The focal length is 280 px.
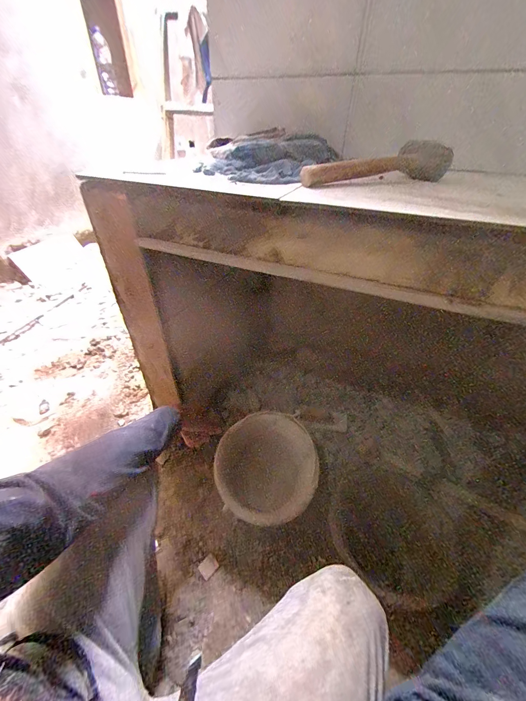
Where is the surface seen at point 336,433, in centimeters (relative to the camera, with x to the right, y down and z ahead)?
(23.9, 27.0, 92.4)

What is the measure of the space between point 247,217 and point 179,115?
2.130 m

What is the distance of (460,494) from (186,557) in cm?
72.6

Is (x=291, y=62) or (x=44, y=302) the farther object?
(x=44, y=302)

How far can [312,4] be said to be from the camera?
2.209 ft

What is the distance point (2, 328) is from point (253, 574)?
5.580 feet

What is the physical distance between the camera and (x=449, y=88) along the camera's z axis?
2.245 feet

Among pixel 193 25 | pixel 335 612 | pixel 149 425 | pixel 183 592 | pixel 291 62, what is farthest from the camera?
pixel 193 25

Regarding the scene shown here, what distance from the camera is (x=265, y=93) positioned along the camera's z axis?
2.818ft

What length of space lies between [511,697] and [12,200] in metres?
2.613

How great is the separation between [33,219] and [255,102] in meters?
1.783

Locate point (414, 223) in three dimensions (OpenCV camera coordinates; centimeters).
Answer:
(18.8, -15.7, 35.4)

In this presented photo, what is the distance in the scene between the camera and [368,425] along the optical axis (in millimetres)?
946

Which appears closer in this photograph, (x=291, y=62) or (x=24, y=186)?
(x=291, y=62)

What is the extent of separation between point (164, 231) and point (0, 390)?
3.753 ft

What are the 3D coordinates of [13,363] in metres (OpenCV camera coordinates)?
(-1.131, 0.059, 1.290)

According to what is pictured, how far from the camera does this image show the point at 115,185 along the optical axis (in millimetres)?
486

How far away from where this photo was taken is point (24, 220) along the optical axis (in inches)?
72.37

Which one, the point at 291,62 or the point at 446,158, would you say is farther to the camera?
the point at 291,62

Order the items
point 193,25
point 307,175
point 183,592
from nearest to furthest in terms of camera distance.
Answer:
1. point 307,175
2. point 183,592
3. point 193,25

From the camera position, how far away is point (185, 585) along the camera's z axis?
630 mm

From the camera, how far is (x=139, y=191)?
18.96 inches

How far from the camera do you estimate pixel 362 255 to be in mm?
410
